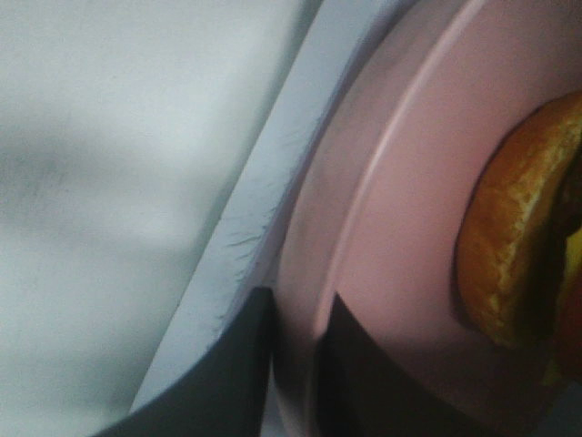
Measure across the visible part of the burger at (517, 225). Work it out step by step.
Physical size ~ 8.1 cm
Edges: (517, 126), (517, 347)
Apparent size = 347 - 126 = 221 px
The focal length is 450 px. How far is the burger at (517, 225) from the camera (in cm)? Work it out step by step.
Distance = focal length * physical size / apparent size = 450 * 8.1 / 221 = 16.5 cm
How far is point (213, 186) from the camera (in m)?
0.175
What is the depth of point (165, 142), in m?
0.161
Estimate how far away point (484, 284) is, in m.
0.160
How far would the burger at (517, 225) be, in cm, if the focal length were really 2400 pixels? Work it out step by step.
Distance = focal length * physical size / apparent size = 2400 * 8.1 / 221 = 88.0 cm
